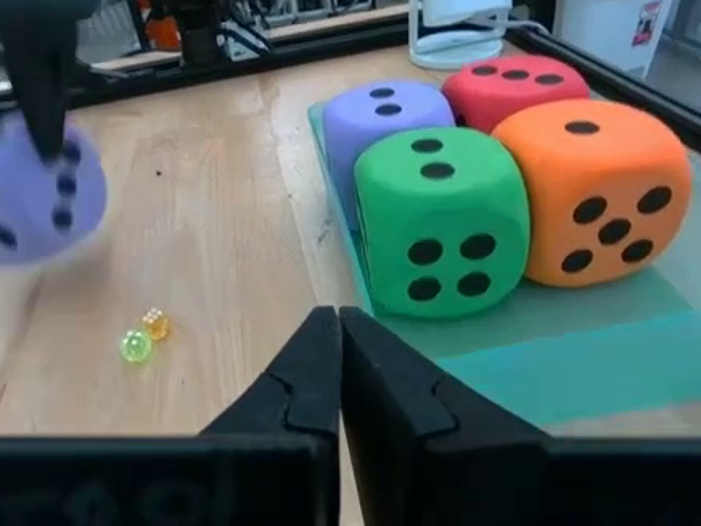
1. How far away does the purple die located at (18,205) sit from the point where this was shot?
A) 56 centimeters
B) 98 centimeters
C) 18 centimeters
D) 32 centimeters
D
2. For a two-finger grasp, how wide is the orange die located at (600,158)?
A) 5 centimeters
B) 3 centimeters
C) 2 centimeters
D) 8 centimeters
D
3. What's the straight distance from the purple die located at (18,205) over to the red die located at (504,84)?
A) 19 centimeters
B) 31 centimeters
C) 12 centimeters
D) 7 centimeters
B
